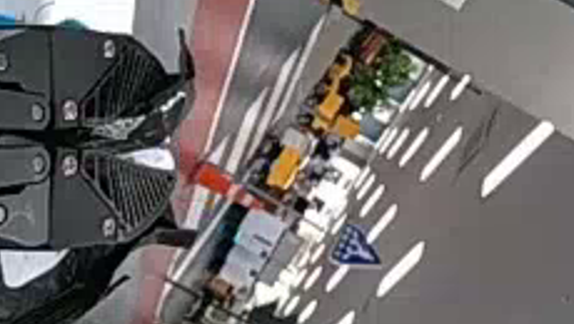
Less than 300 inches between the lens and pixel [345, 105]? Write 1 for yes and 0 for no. 0
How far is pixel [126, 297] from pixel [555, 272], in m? around 3.63 metres
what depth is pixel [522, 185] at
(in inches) around 172 inches
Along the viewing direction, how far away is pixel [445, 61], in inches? around 99 inches
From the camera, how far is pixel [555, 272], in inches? around 128 inches
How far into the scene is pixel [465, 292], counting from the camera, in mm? around 4306 millimetres
